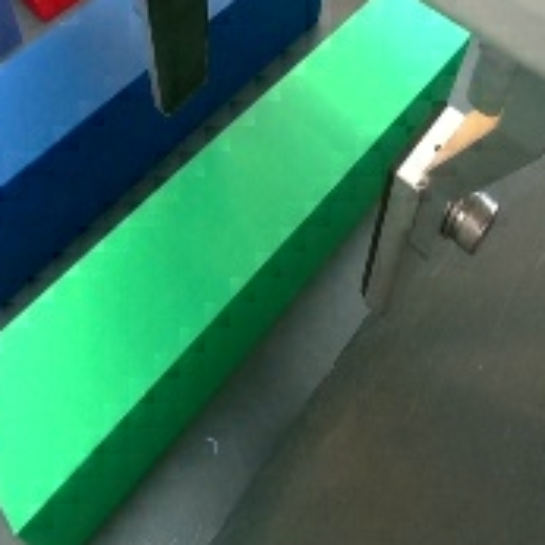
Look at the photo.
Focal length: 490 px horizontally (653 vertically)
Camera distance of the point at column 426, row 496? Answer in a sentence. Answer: From the lens, the point at column 426, row 496 is about 105 millimetres away.
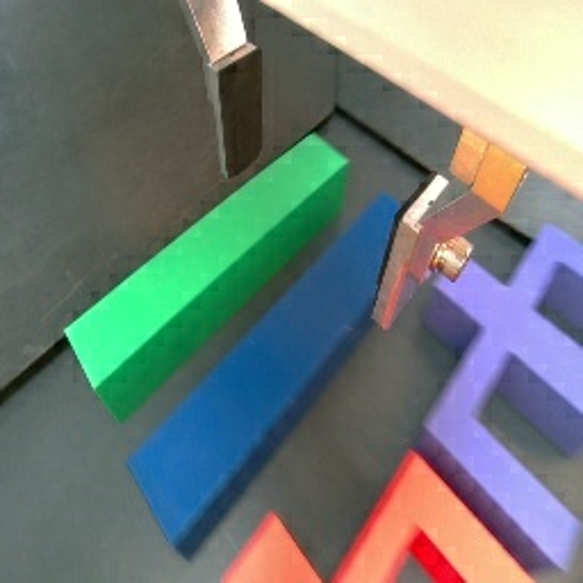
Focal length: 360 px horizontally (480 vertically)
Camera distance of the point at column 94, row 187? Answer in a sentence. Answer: From the lens, the point at column 94, row 187 is about 231 millimetres away.
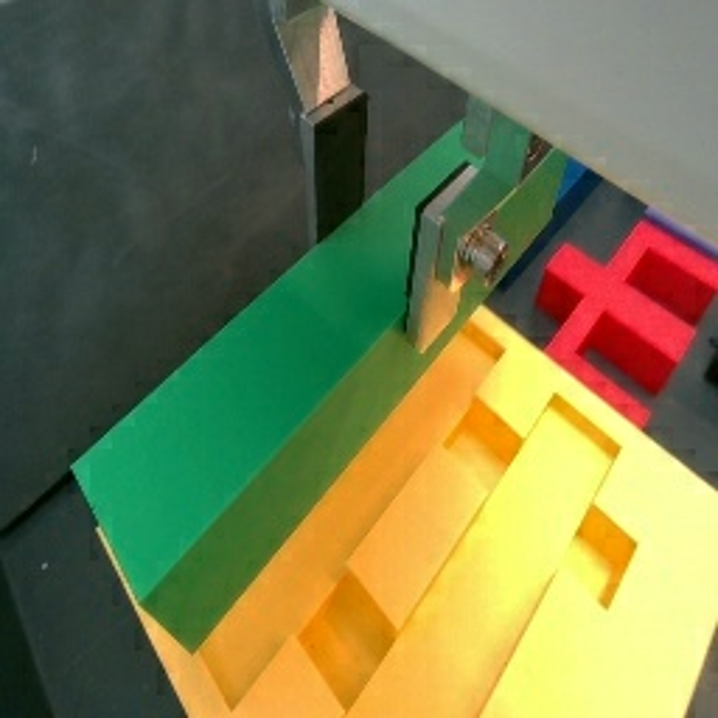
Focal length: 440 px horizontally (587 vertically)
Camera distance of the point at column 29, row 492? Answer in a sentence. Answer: From the lens, the point at column 29, row 492 is about 277 millimetres away.
